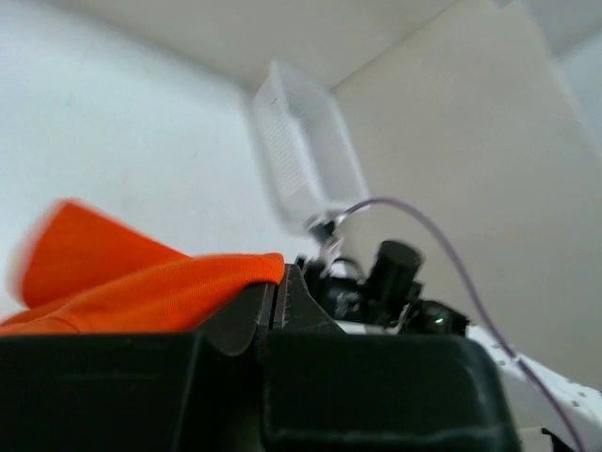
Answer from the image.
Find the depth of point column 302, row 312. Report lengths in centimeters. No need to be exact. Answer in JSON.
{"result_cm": 9}

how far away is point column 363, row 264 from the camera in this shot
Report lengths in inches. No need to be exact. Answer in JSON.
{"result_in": 37}

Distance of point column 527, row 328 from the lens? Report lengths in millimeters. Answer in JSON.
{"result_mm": 711}

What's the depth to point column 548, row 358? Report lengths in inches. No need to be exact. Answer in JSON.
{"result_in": 27}

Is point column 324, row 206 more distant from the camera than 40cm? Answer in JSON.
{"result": true}

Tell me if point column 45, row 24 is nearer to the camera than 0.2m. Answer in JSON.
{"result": false}

